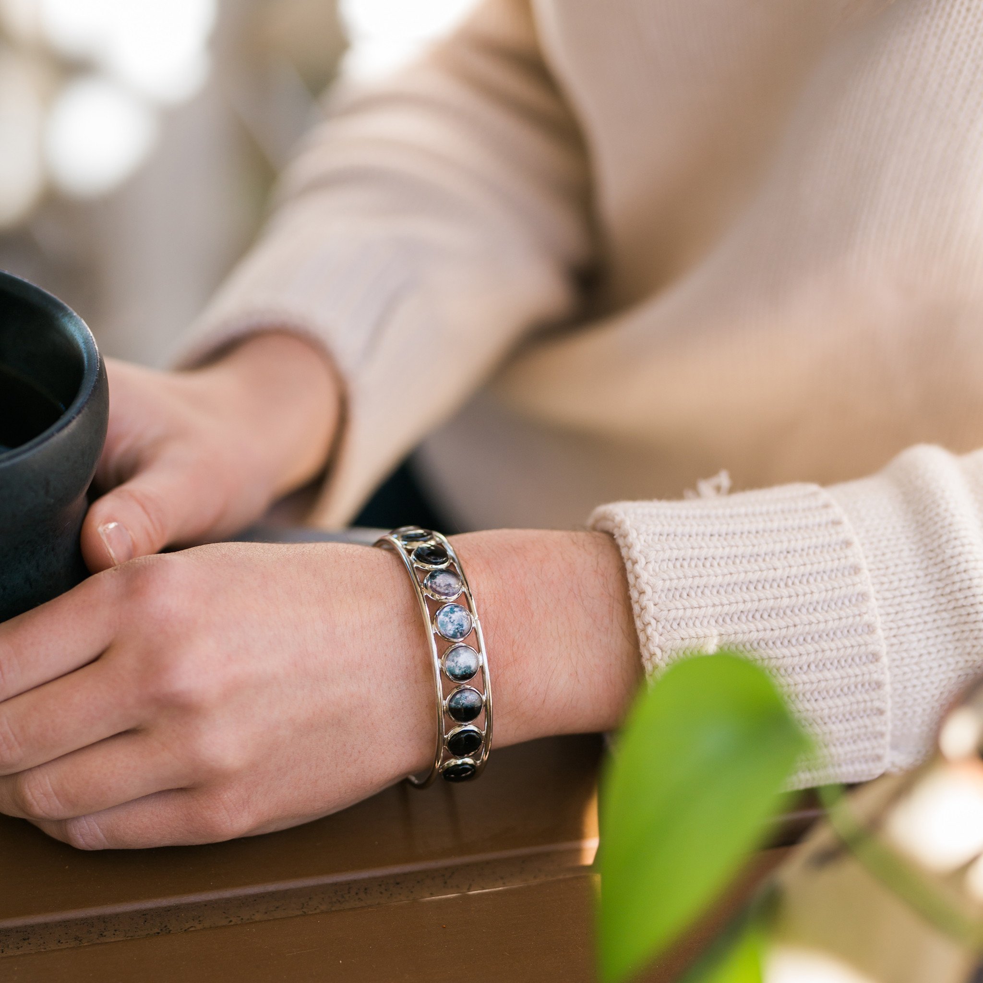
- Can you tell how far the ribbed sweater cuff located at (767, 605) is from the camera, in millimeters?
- Approximately 369mm
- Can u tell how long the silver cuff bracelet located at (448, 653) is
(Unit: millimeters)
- Approximately 66mm
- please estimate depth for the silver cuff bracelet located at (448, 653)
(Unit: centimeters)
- Approximately 35.4cm
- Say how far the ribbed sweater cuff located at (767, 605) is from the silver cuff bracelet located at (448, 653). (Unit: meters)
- Approximately 0.088m
